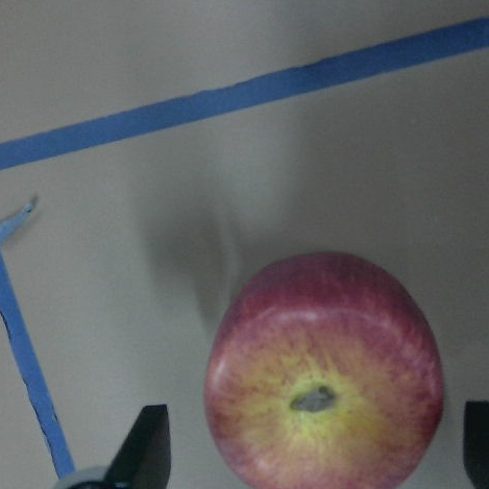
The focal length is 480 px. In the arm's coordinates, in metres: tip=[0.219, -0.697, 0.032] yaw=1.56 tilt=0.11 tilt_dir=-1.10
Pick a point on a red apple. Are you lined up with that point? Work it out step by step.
Red apple: pixel (322, 392)
Where the gripper would land: (313, 414)
Gap right in the picture ≈ 0.004 m
Gap up in the picture ≈ 0.022 m
Picture right, in the arm's axes = (cos(yaw), sin(yaw)) = (cos(1.56), sin(1.56)) = (0.011, 1.000)
Picture up, in the arm's axes = (-sin(yaw), cos(yaw)) = (-1.000, 0.011)
Move = gap right · picture right + gap up · picture up = 0.004 · (0.011, 1.000) + 0.022 · (-1.000, 0.011) = (-0.022, 0.004) m
New position = tip + move = (0.219, -0.697) + (-0.022, 0.004) = (0.197, -0.693) m
Distance to move = √((-0.022)² + 0.004²) = 0.022 m
Lined up (within 0.02 m)? 0.022 ≥ 0.02, so no
